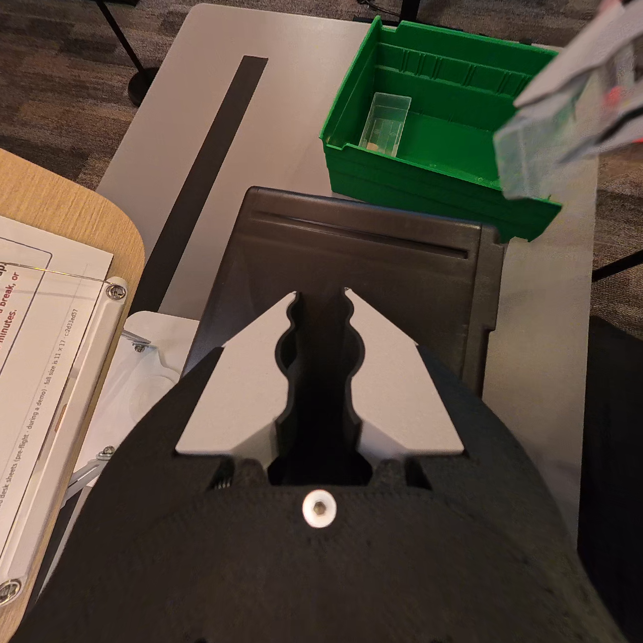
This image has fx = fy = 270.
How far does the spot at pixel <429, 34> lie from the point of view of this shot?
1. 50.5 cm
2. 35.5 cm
2. 35.5 cm
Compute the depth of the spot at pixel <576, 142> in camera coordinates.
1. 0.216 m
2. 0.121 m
1. 0.216 m
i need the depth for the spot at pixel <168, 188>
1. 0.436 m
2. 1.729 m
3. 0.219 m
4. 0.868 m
1. 0.436 m
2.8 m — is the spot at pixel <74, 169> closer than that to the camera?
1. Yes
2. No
1. Yes
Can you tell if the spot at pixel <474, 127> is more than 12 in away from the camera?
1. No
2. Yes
2. Yes
